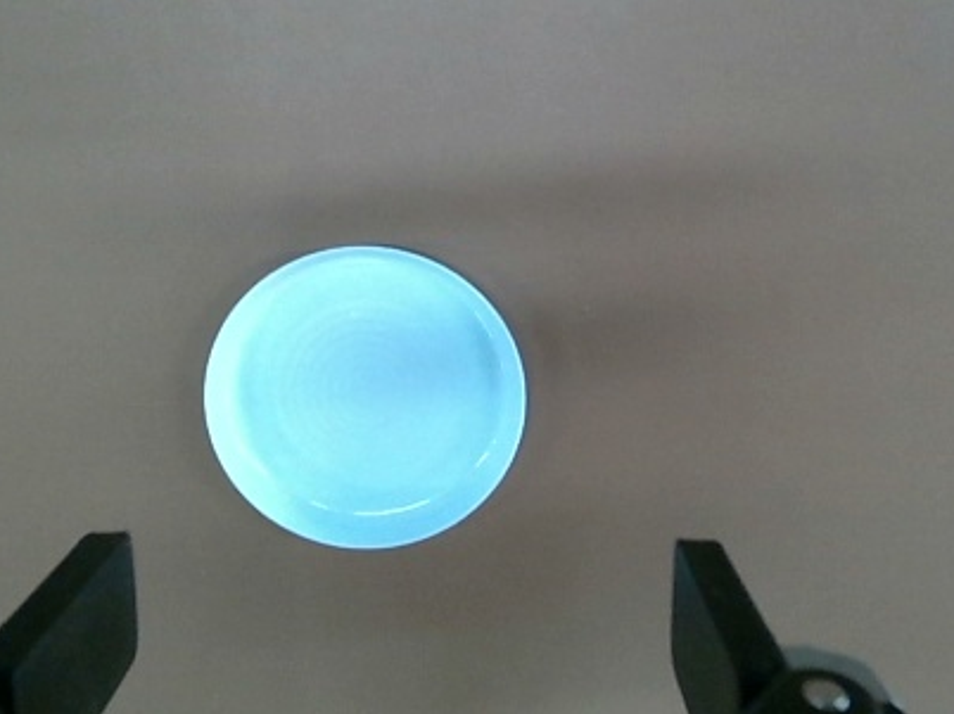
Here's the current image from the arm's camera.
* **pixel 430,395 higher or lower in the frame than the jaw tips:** Higher.
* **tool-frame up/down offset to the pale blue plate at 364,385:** Down 7.6 cm.
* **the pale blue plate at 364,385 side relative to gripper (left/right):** Left.
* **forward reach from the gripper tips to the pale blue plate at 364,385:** 37.3 cm.
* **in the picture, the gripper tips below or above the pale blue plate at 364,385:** Below.
